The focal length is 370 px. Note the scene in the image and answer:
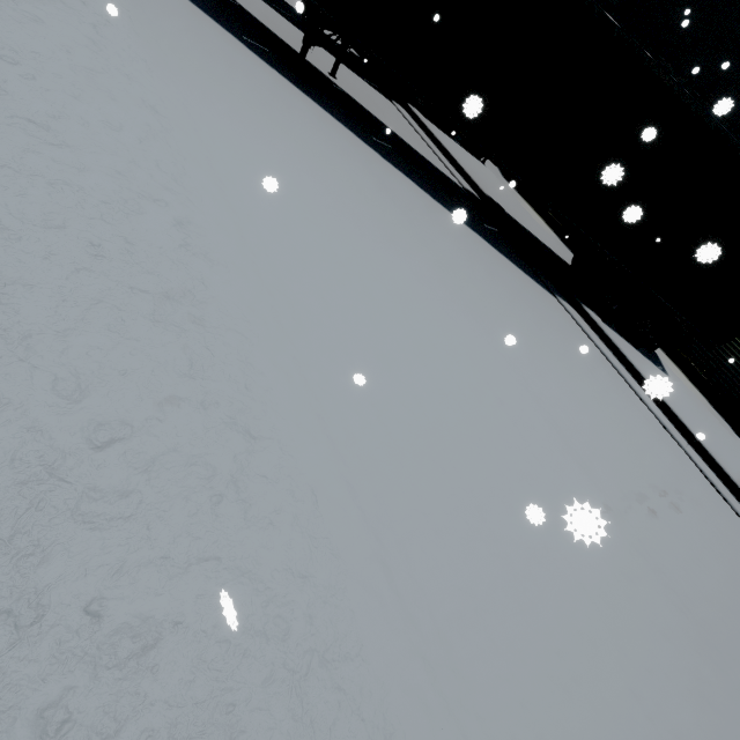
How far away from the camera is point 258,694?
1896mm

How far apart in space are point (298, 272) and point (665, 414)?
28.3ft

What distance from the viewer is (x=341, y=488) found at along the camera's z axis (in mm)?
2955

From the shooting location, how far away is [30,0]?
4.55m

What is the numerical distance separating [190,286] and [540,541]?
13.9 ft

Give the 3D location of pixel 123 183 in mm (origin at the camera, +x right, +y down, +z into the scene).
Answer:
(-2349, -1777, 3521)

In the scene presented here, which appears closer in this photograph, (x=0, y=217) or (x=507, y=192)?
(x=0, y=217)

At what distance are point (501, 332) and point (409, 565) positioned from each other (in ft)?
15.0

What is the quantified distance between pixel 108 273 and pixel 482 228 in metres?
8.93

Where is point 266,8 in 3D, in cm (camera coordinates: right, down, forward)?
(-319, -1114, 1141)

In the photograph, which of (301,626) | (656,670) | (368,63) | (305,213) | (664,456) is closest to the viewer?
(301,626)

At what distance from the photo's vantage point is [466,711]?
247cm

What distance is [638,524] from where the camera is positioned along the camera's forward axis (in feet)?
16.6

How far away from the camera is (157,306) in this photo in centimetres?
293

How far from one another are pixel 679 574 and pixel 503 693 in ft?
12.5

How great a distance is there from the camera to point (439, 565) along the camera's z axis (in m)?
3.01

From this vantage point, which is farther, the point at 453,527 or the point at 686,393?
the point at 686,393

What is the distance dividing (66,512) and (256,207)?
3.94 meters

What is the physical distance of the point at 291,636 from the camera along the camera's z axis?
7.02 ft

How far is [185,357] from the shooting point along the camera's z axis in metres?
2.81

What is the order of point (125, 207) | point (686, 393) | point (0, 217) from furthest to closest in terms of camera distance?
point (686, 393) → point (125, 207) → point (0, 217)

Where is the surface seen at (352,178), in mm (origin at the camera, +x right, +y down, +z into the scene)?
(-336, -3586, 6934)

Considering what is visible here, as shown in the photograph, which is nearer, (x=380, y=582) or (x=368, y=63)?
(x=380, y=582)
